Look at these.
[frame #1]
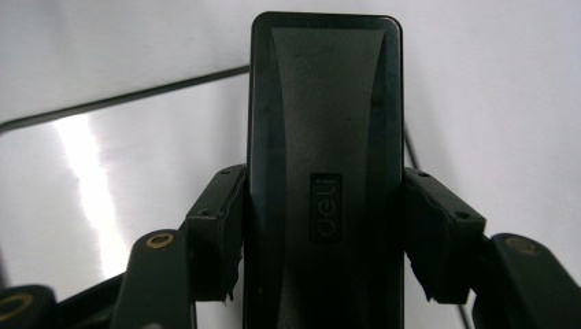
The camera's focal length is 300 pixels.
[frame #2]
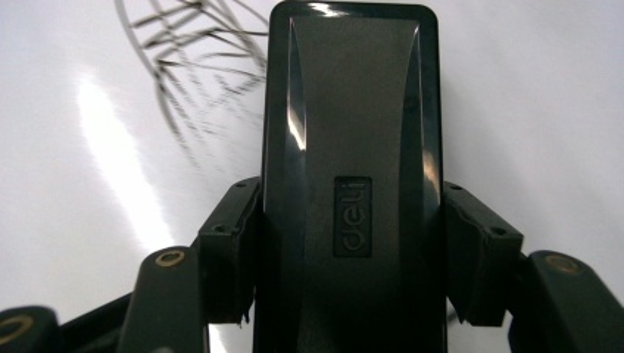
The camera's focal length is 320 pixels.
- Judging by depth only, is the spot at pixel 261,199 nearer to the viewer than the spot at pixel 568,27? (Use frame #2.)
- yep
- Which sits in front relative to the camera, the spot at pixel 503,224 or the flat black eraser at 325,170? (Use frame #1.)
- the flat black eraser at 325,170
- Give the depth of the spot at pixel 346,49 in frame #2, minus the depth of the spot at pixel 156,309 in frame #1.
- 4 centimeters
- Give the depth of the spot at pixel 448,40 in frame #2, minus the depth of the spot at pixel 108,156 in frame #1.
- 2 centimeters
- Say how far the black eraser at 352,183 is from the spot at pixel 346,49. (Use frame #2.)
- about 3 centimeters
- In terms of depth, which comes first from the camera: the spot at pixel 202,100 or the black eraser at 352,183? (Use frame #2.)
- the black eraser at 352,183
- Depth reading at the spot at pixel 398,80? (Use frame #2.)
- about 8 centimeters
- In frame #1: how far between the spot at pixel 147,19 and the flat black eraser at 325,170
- about 9 centimeters
